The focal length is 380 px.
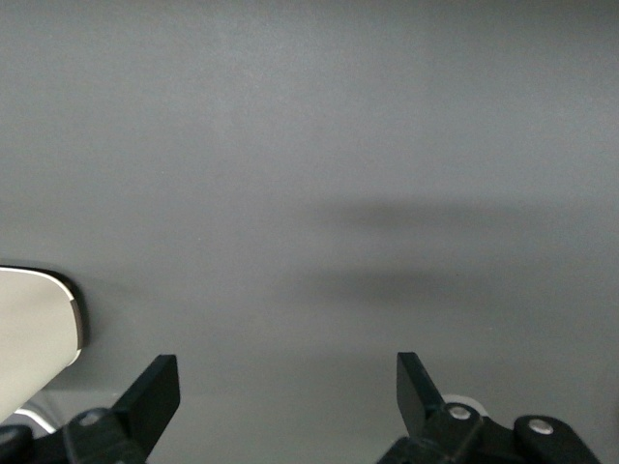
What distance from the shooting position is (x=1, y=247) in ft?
1.495

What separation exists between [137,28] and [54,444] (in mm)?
405

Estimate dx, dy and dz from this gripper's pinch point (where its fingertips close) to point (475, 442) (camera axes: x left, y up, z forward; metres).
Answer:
(-0.052, 0.009, -0.069)

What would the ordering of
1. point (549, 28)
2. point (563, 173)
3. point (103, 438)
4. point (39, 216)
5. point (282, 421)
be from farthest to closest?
1. point (282, 421)
2. point (39, 216)
3. point (563, 173)
4. point (549, 28)
5. point (103, 438)

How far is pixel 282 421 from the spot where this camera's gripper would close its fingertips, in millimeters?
397

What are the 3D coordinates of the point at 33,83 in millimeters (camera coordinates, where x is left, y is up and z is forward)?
(302, 165, 402)

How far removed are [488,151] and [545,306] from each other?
20.5 centimetres

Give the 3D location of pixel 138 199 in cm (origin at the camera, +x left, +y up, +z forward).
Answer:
(20.1, 4.2, 43.3)

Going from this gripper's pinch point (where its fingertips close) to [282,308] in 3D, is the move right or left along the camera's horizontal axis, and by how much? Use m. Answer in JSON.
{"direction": "left", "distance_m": 0.026}

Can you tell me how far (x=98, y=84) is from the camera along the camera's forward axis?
0.399 metres

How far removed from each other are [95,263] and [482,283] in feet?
1.539

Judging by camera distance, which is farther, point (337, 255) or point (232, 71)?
point (337, 255)

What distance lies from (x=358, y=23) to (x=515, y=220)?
27.3 centimetres

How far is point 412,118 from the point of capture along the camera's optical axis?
1.299ft

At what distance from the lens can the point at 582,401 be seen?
0.483 m

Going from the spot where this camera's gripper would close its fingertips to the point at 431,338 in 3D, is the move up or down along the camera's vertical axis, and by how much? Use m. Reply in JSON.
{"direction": "down", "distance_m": 0.066}

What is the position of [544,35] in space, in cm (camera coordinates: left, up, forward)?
(-23.0, 20.0, 36.9)

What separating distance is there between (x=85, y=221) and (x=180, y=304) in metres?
0.149

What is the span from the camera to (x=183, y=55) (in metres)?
0.388

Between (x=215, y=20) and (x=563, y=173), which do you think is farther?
(x=563, y=173)

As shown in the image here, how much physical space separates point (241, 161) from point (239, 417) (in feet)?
1.131

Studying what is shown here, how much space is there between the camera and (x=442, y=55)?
378 mm

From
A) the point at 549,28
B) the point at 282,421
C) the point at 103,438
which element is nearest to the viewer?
the point at 103,438

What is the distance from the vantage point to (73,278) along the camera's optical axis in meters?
0.464

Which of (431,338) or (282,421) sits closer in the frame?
(431,338)

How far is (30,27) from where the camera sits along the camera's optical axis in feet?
1.269

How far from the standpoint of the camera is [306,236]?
1.433ft
